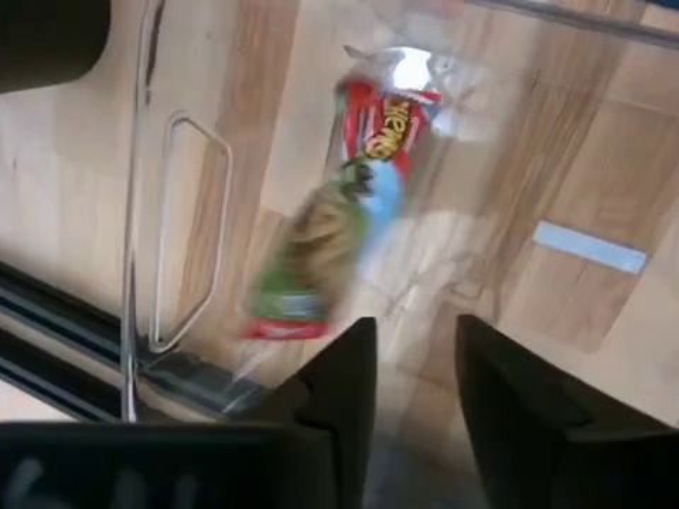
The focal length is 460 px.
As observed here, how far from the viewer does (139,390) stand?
0.288 meters

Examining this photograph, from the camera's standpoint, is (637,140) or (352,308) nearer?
(637,140)

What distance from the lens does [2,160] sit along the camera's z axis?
0.293 m

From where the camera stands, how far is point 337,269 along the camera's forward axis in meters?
0.230

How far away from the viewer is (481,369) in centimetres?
8.3

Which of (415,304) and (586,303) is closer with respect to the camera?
(586,303)

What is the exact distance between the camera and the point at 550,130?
178 millimetres

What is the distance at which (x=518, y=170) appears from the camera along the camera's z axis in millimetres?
187

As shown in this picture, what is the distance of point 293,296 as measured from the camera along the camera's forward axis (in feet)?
0.802

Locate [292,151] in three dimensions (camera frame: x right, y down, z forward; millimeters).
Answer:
(-22, -49, 223)

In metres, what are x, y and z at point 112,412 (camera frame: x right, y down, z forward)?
(-0.142, 0.100, 0.299)

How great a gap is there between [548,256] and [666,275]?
4.7 centimetres

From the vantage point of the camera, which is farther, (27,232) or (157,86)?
(27,232)

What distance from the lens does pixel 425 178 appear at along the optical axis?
0.662 feet

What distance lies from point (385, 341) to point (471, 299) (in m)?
0.051

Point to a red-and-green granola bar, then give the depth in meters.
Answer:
[347,200], 0.214 meters

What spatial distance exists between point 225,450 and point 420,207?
0.181m

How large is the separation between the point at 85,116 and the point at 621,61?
0.262 meters
